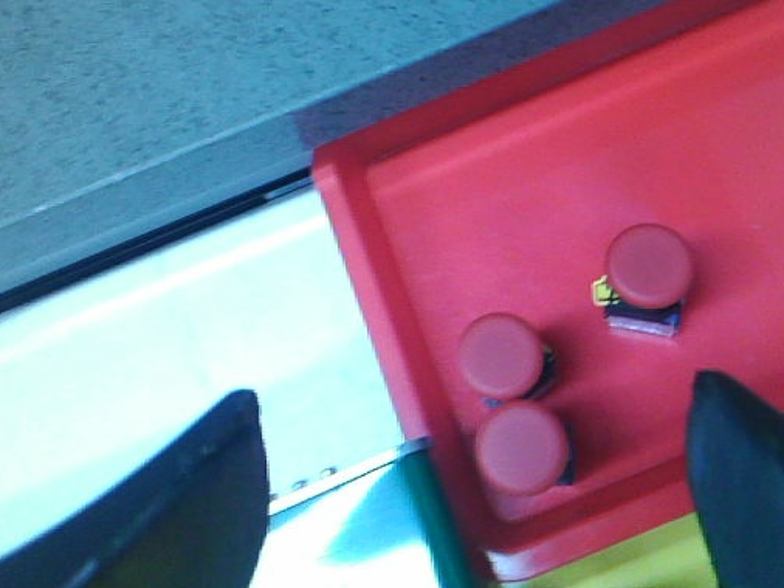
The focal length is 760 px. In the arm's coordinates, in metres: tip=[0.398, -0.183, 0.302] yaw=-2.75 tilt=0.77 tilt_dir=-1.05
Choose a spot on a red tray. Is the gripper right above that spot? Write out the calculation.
Red tray: at (777, 115)
Spot straight below the gripper: (556, 521)
Gap right in the picture ≈ 0.133 m
Gap up in the picture ≈ 0.206 m
Picture right, in the arm's axes = (cos(yaw), sin(yaw)) = (cos(-2.75), sin(-2.75)) = (-0.924, -0.382)
Picture up, in the arm's axes = (-sin(yaw), cos(yaw)) = (0.382, -0.924)
Move = gap right × picture right + gap up × picture up = 0.133 × (-0.924, -0.382) + 0.206 × (0.382, -0.924) = (-0.044, -0.241) m
Goal = tip + move = (0.398, -0.183) + (-0.044, -0.241) = (0.354, -0.424) m
Length of the move = √((-0.044)² + (-0.241)²) = 0.245 m
Lined up (within 0.02 m)? 0.245 ≥ 0.02, so no
